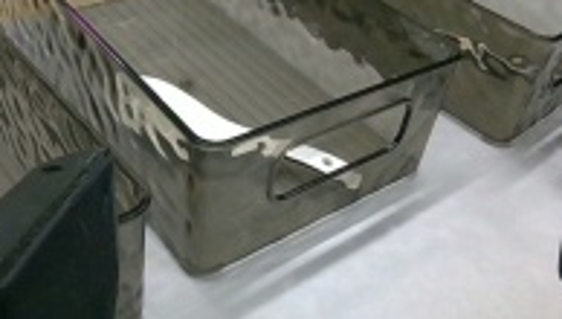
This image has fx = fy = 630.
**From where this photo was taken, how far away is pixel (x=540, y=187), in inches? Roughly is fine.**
approximately 14 in

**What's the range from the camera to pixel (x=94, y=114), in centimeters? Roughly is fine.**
approximately 31 cm

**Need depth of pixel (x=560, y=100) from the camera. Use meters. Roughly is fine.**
approximately 0.41 m

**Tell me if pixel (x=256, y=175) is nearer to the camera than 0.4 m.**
yes

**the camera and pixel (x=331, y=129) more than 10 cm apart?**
yes

